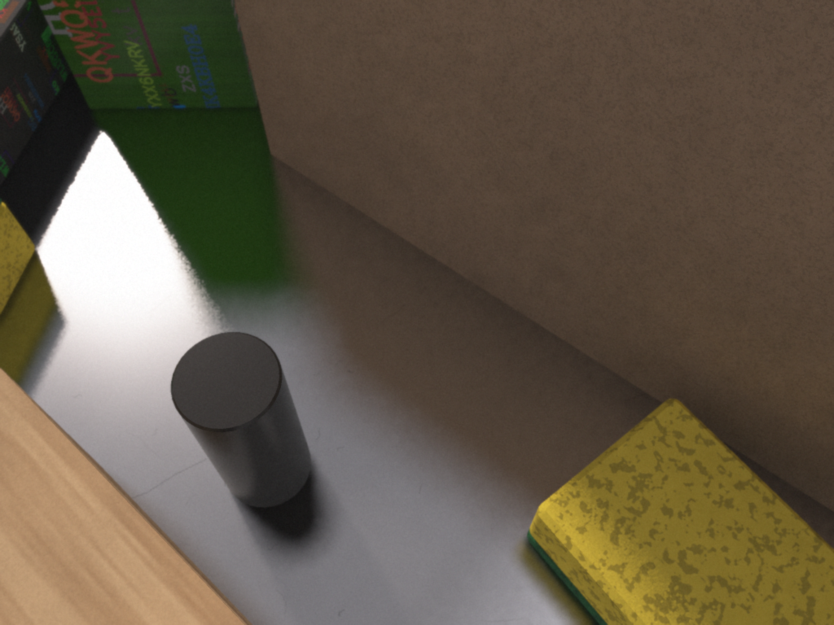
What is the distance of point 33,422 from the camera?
0.189m

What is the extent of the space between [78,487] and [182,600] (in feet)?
0.122

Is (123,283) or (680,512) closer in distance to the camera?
(680,512)

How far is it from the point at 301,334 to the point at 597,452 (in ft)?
0.366

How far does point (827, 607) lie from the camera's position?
212 millimetres

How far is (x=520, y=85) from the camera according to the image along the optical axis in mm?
208

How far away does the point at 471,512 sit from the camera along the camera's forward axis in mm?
255

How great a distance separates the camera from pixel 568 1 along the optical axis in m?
0.179

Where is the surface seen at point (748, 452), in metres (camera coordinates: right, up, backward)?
(0.110, -0.046, -0.262)

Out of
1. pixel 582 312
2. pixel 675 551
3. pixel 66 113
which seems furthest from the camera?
pixel 66 113

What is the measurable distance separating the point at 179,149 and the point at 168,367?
10.3 cm

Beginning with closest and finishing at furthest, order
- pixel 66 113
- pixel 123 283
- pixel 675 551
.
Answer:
pixel 675 551 < pixel 123 283 < pixel 66 113

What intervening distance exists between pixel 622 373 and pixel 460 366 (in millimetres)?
57

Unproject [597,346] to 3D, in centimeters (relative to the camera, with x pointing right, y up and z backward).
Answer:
(6.3, -1.2, -27.5)

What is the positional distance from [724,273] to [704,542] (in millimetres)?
75

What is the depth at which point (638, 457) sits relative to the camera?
0.234m

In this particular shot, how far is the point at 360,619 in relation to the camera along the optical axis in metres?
0.239

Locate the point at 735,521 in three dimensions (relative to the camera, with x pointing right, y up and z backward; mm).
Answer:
(90, -59, -224)

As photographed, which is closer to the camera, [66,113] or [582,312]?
[582,312]

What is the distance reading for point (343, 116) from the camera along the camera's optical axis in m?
0.275

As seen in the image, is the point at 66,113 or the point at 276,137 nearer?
the point at 276,137

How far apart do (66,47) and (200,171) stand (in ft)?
0.229

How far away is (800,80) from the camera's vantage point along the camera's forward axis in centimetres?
15.7
